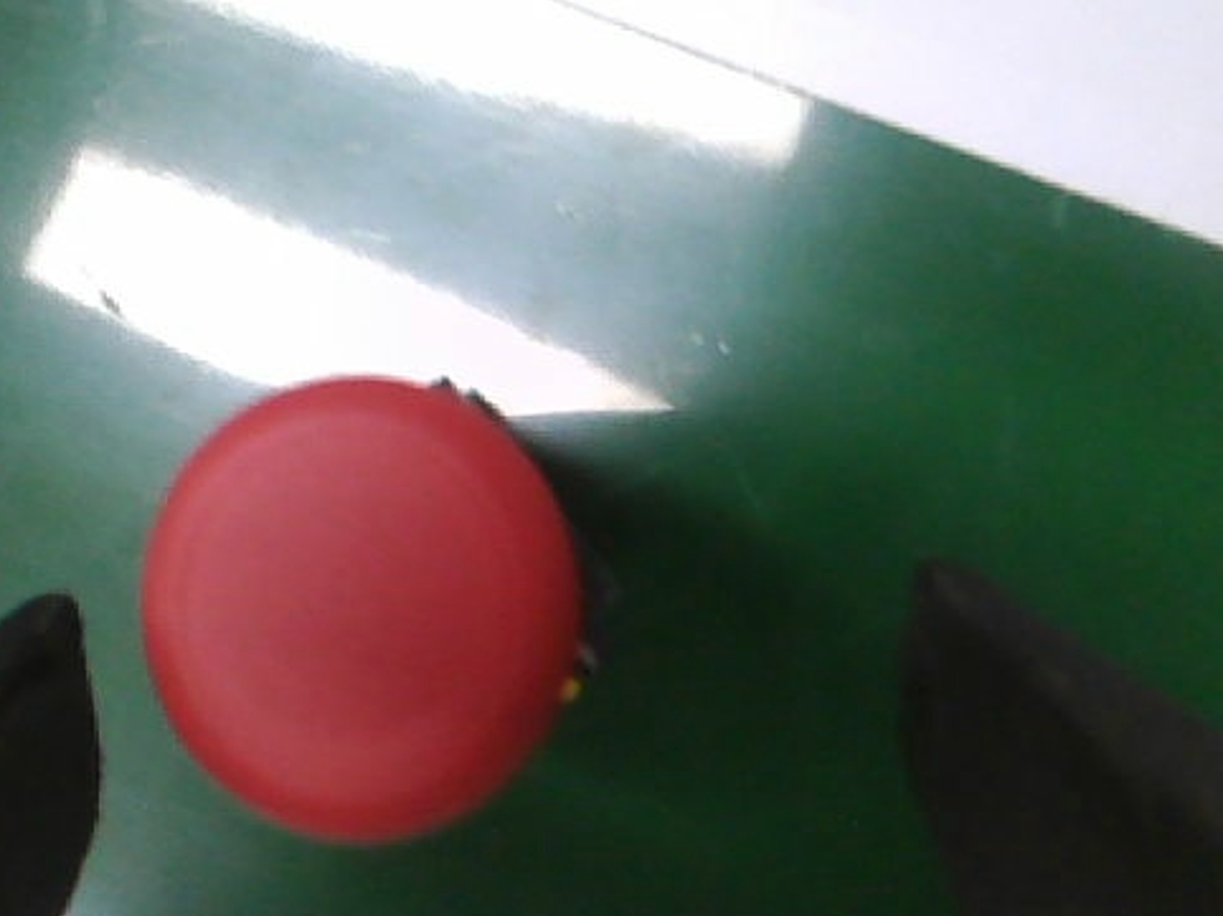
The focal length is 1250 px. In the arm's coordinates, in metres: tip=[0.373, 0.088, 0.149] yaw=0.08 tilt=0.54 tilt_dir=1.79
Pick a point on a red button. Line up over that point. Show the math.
Red button: at (366, 592)
Going straight down, the gripper lands at: (516, 678)
Error right in the picture ~ -0.011 m
Error up in the picture ~ 0.009 m
Picture right, in the arm's axes = (cos(yaw), sin(yaw)) = (cos(0.08), sin(0.08)) = (0.997, 0.080)
Picture up, in the arm's axes = (-sin(yaw), cos(yaw)) = (-0.080, 0.997)
Move = error right * picture right + error up * picture up = -0.011 * (0.997, 0.080) + 0.009 * (-0.080, 0.997) = (-0.012, 0.008) m
Goal = tip + move = (0.373, 0.088) + (-0.012, 0.008) = (0.361, 0.096) m
Distance to move = sqrt((-0.012)**2 + 0.008**2) = 0.014 m
Lined up to begin with (within 0.02 m)? 0.014 < 0.02, so yes
